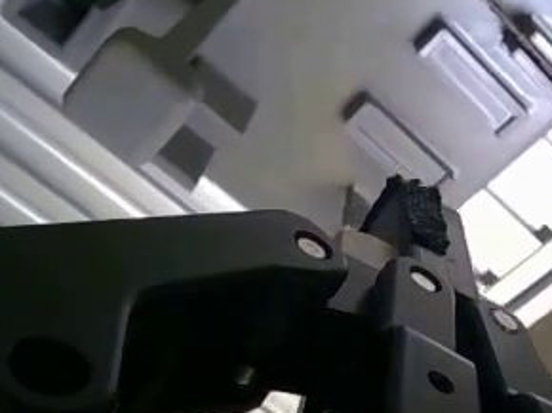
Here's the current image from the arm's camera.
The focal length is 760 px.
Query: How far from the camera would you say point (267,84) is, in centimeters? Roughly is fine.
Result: around 35 cm
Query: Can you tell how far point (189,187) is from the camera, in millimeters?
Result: around 345 mm
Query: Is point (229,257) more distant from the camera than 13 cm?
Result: nope
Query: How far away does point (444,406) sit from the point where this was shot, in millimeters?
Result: around 84 mm
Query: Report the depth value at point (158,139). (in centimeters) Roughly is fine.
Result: around 22 cm
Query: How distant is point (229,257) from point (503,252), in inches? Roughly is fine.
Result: around 12 in
